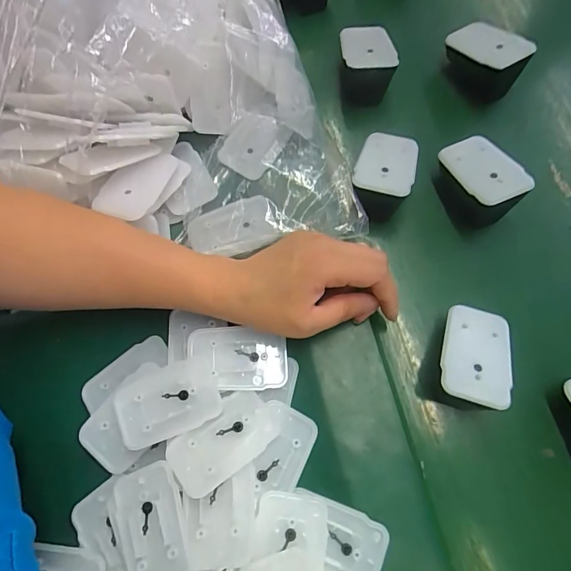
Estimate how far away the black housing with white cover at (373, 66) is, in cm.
37.3
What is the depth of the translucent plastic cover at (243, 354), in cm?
29.0
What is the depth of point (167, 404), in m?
0.28
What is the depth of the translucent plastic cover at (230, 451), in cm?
26.7
